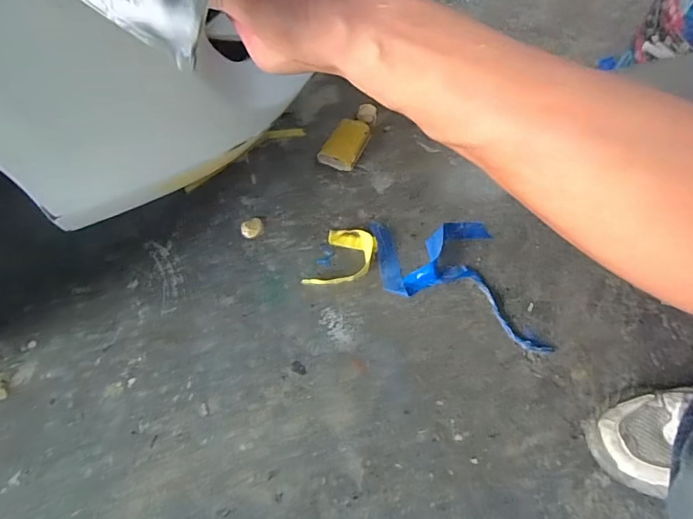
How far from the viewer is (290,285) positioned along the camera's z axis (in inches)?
22.09

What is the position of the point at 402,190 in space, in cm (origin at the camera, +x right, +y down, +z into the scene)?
(8.2, -10.3, 62.6)

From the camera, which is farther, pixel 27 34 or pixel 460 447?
pixel 460 447

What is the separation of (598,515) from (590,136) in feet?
1.43

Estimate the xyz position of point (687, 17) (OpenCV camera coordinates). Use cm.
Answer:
(37.8, -26.8, 47.0)

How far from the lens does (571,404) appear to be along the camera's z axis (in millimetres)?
490

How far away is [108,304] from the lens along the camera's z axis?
1.820ft

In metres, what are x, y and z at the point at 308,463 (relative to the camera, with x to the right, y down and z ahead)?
(-0.042, 0.225, 0.467)

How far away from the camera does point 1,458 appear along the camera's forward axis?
47.5 centimetres

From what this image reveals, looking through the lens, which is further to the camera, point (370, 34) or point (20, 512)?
point (20, 512)

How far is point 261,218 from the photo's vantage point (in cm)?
60.7

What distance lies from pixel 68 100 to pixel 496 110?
28.0 cm

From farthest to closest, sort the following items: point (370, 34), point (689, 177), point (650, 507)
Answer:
point (650, 507)
point (370, 34)
point (689, 177)

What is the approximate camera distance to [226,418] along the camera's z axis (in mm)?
490

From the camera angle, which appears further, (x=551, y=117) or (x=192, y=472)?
(x=192, y=472)

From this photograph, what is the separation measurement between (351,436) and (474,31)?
41.9 centimetres

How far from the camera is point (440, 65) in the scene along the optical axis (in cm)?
20.9

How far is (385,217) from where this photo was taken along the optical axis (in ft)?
1.99

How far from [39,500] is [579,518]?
1.882 ft

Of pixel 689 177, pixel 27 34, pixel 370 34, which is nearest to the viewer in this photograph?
pixel 689 177

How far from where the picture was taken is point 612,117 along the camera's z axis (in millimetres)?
187

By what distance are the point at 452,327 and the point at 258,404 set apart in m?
0.25

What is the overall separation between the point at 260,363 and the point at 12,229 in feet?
1.32
